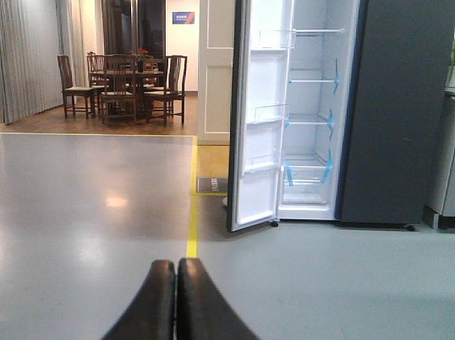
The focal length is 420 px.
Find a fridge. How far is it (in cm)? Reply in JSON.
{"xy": [339, 79], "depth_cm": 245.6}
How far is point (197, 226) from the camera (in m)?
2.563
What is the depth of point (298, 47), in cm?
274.9
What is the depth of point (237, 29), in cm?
206.9
